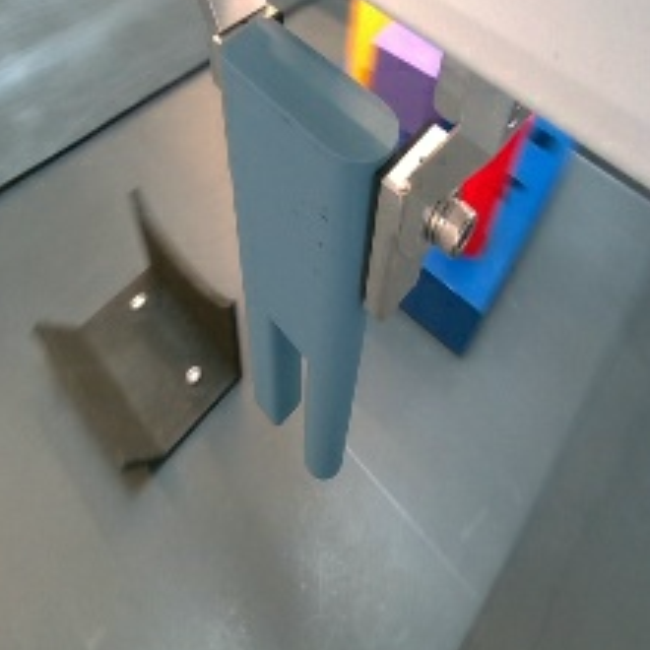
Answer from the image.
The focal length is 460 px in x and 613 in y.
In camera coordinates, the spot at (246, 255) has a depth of 16.3 cm.
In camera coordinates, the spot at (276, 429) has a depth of 35.5 cm.
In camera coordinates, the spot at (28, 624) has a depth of 28.2 cm.
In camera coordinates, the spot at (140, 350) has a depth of 36.6 cm.
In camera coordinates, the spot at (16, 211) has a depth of 43.1 cm.
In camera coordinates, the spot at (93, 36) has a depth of 47.8 cm.
